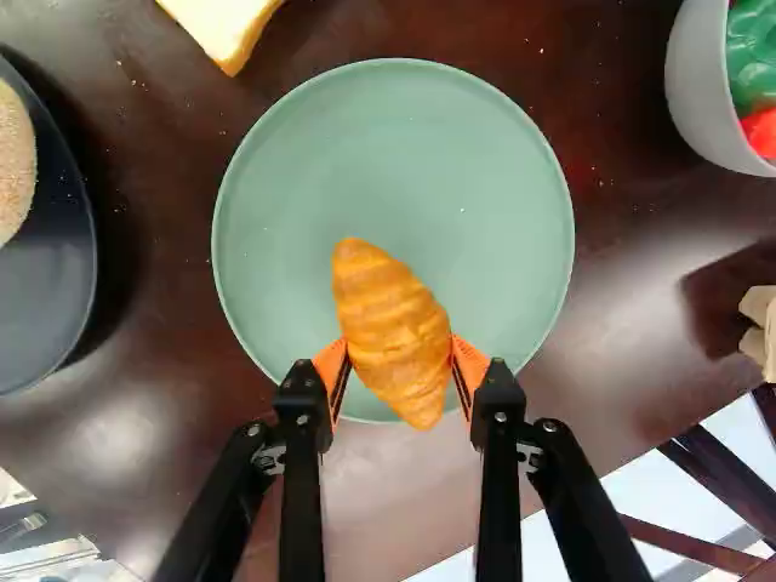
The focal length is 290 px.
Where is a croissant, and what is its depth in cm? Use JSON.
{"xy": [391, 327], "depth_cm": 15.9}
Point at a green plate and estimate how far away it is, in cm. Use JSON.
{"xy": [485, 182], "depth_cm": 20.3}
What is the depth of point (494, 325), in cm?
23.1
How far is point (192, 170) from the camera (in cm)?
19.1
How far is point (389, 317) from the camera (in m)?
0.158
